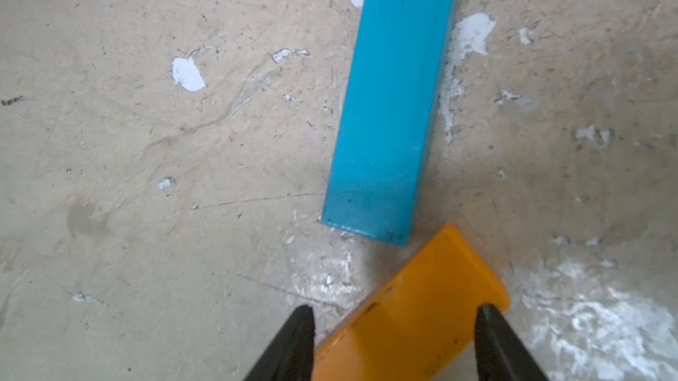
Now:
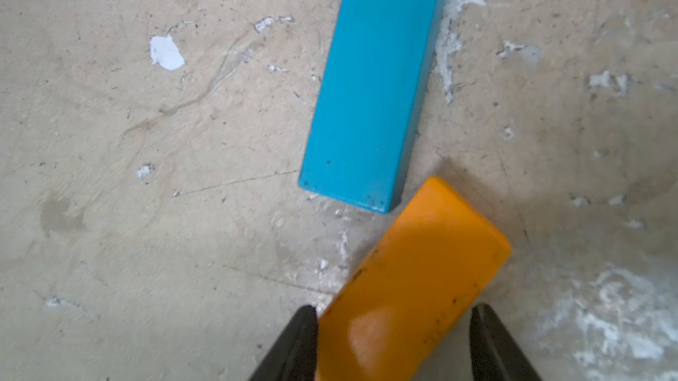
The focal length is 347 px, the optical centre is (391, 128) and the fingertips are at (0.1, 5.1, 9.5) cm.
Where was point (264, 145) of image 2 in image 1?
[278, 169]
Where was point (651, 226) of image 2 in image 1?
[621, 267]
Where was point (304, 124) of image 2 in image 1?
[315, 152]
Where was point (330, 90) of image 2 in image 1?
[348, 126]
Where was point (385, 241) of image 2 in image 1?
[398, 281]
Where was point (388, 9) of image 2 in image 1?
[398, 60]
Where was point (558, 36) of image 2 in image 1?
[551, 90]
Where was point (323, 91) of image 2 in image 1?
[340, 126]
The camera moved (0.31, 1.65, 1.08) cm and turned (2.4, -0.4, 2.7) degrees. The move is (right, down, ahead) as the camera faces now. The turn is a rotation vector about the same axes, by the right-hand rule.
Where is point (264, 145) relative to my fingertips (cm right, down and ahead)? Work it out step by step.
In image 1: (278, 169)
Lens distortion: small
Without the rotation = (278, 169) rotated by (-2.4, 0.4, -2.7) degrees = (282, 189)
Shift in y = 189 - 145 = 44 px
Pixels from centre = 189 - 128 = 61 px
Depth = (focal length * move down - pixels from centre * move ahead) / shift = (347 * 1.65 - 61 * 1.08) / 44 = (572.55 - 65.88) / 44 = 506.67 / 44 = 11.5 cm
Right of the camera = (x - centre x) * depth / focal length = (264 - 391) * 11.5 / 347 = -4.2 cm
Down from the camera = (y - centre y) * depth / focal length = (145 - 128) * 11.5 / 347 = 0.6 cm
From the fingertips = (right, down, depth) - fingertips = (-4.2, 0.6, 11.5) - (0.1, 5.1, 9.5) = (-4.3, -4.5, 2.0) cm
Would the fingertips close on that exact spot? no
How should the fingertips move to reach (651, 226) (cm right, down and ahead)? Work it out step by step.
In image 1: (621, 267)
Lens distortion: small, but non-square pixels can throw off triangulation
Estimated depth ≈ 9.8 cm
Right of the camera ≈ 7.3 cm
Down from the camera ≈ 2.6 cm
From the fingertips = (right, down, depth) - fingertips = (7.3, 2.6, 9.8) - (0.1, 5.1, 9.5) = (7.2, -2.5, 0.3) cm
Would the fingertips close on that exact spot? no
